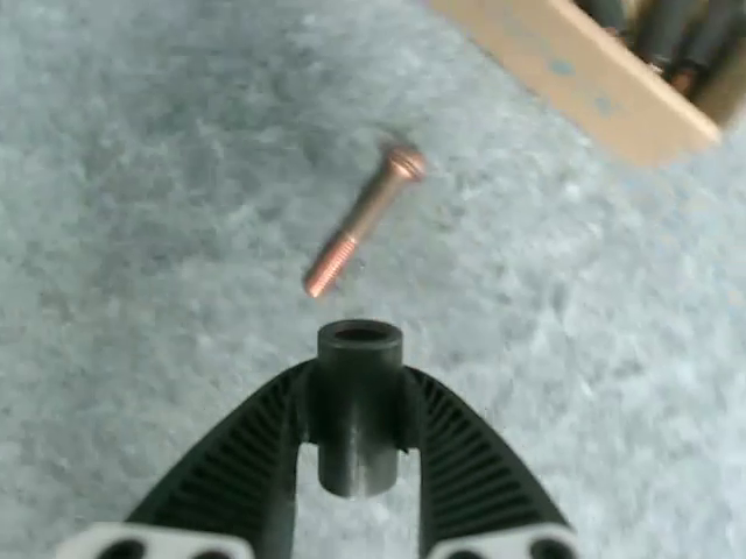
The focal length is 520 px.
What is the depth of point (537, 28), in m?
0.198
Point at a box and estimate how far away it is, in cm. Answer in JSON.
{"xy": [544, 41], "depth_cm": 20.2}
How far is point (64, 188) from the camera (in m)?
0.212
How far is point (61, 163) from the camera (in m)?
0.212
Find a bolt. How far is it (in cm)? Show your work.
Position in the image: (402, 168)
Edge pixels: (304, 281), (417, 151)
Span in the image = √((417 - 304)² + (281 - 151)²) = 172 px
Actual span ≈ 7.1 cm
Distance = focal length × actual span / span in the image = 520 × 7.1 / 172 = 21.5 cm
